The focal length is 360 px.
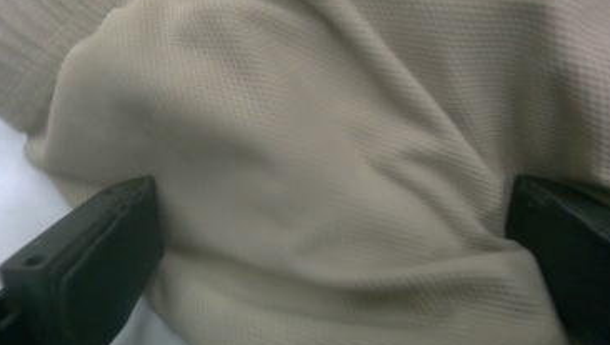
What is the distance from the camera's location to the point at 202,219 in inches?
3.20

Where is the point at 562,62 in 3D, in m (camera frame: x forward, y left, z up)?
(0.068, -0.048, 0.021)

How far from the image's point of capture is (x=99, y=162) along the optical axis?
0.268 feet

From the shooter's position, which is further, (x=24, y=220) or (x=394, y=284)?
(x=24, y=220)

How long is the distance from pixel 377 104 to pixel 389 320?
0.148 feet

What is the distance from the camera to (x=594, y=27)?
0.069 meters

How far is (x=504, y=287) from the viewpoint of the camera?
0.070m

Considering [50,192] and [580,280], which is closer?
[580,280]

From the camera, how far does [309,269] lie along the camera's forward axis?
74mm

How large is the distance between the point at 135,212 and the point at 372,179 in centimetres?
4.9

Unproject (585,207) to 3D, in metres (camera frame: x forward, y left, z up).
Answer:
(0.069, -0.053, -0.007)

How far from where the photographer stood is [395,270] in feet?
0.239

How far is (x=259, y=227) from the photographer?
7.7 cm

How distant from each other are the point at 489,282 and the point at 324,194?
36mm

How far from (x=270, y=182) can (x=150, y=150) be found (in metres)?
0.028

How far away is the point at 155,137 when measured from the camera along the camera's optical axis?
77mm

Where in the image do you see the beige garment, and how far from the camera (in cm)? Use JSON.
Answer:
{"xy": [317, 152], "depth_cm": 7.5}
